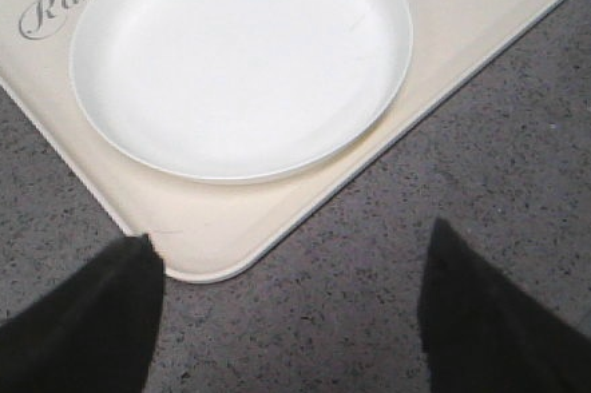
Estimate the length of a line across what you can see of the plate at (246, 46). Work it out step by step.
Physical span ≈ 18.2 cm
Edge pixels: (71, 51), (411, 51)
Span in the image = 411 - 71 = 340 px
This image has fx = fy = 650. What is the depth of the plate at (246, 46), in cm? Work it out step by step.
Depth = focal length × physical span / span in the image = 650 × 18.2 / 340 = 34.8 cm
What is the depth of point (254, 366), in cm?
27.5
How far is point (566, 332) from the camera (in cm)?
8.4
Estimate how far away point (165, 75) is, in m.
0.36
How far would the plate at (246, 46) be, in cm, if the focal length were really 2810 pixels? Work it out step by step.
Depth = focal length × physical span / span in the image = 2810 × 18.2 / 340 = 150.4 cm
